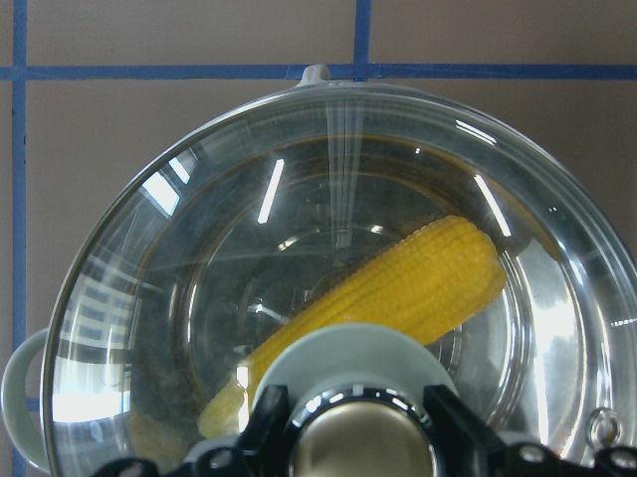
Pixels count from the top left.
- In the actual world, the surface at (494, 263) is how far from the surface at (622, 81) (metres)?
- 0.183 meters
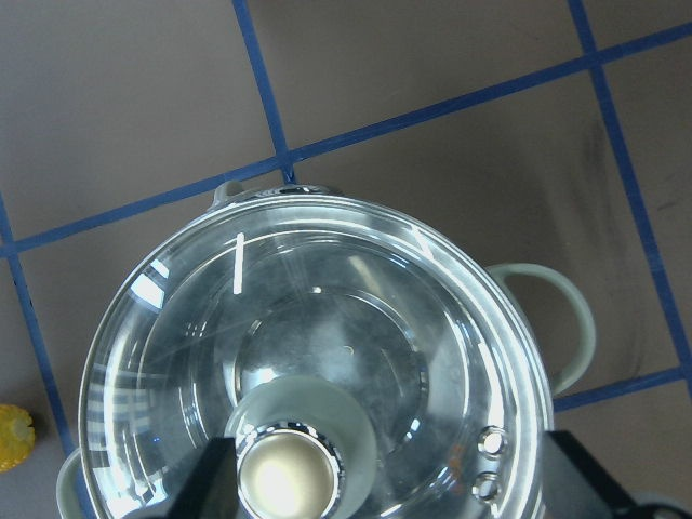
- In the actual world, the surface at (49, 89) is how far from the surface at (210, 185) (metres)?
- 0.161 meters
